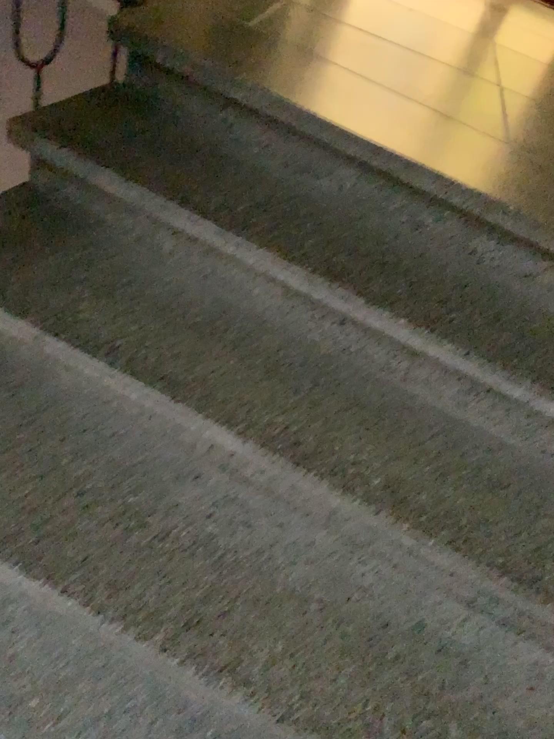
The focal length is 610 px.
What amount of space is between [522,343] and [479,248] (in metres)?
0.28

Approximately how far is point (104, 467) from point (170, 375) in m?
0.21

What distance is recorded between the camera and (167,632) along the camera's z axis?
935 mm

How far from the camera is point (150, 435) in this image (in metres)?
1.19

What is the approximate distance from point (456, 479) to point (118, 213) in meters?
0.85

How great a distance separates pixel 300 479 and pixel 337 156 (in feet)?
2.33

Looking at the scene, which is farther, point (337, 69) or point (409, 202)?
point (337, 69)

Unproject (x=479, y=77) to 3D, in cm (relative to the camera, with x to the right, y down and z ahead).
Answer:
(68, -95, 206)

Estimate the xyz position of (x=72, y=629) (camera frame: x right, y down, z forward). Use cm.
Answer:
(-35, 46, 105)

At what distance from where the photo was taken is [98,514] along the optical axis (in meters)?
1.04

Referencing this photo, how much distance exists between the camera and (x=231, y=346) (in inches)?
47.0

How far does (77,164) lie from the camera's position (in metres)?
1.23

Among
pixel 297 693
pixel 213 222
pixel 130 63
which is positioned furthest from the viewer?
pixel 130 63

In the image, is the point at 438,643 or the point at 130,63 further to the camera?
the point at 130,63

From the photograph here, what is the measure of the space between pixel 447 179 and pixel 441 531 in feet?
2.36

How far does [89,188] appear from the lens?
1.27 meters

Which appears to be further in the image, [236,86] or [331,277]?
[236,86]

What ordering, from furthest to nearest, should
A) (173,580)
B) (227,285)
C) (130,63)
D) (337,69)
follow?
1. (337,69)
2. (130,63)
3. (227,285)
4. (173,580)

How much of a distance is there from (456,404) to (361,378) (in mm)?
195

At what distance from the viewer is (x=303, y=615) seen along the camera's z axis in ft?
3.33

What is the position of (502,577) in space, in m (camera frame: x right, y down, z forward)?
(0.37, 0.35, 1.00)

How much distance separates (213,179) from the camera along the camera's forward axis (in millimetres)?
1321

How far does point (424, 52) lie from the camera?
2084mm
